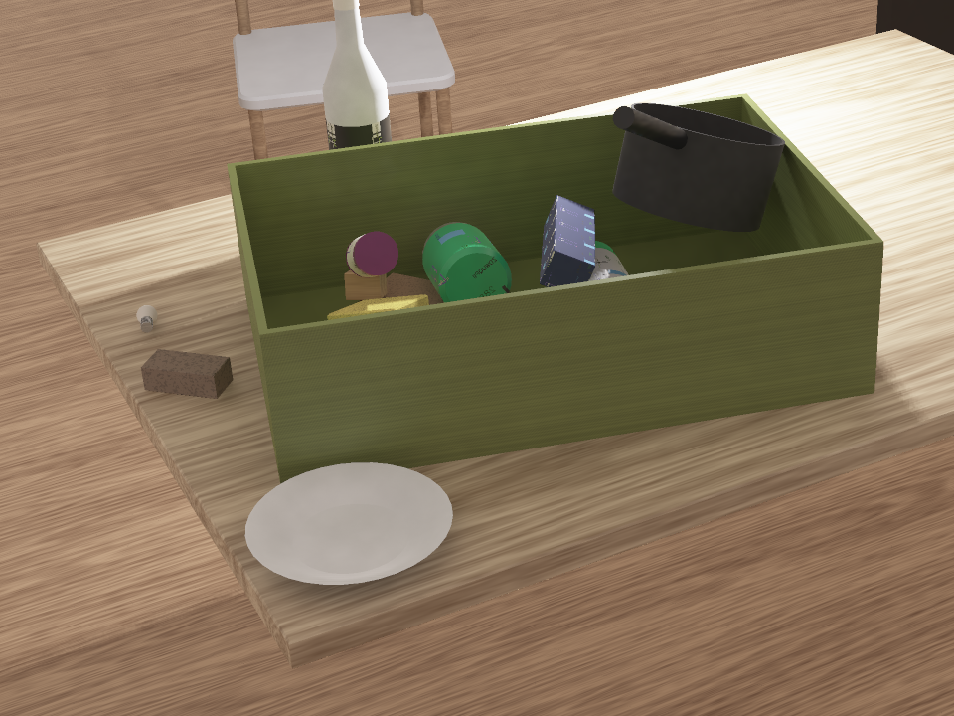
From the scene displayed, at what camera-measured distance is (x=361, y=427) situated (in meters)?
1.654

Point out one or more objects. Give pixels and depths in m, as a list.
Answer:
- plate (349, 523): 1.608 m
- box (567, 244): 1.772 m

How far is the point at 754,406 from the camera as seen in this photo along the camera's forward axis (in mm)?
1733

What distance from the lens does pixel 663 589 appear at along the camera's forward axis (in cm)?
277.6

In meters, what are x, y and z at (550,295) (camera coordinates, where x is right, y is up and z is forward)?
(0.068, 0.058, 1.625)

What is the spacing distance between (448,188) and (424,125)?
6.597 ft

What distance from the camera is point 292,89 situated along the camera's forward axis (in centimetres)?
349.3

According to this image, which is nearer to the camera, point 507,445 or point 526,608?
point 507,445

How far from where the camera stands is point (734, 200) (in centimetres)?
182.4

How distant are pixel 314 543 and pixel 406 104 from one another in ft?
10.316

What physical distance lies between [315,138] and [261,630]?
6.478 ft

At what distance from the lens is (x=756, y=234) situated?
6.647 ft

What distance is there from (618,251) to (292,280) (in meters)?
0.383

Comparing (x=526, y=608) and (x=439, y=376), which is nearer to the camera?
(x=439, y=376)

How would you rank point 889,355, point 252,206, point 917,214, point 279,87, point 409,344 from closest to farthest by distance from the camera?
point 409,344
point 889,355
point 252,206
point 917,214
point 279,87

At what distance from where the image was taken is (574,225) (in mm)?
1837

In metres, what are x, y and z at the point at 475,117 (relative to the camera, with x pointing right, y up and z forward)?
(-0.004, 0.620, 4.509)

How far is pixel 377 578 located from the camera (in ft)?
4.927
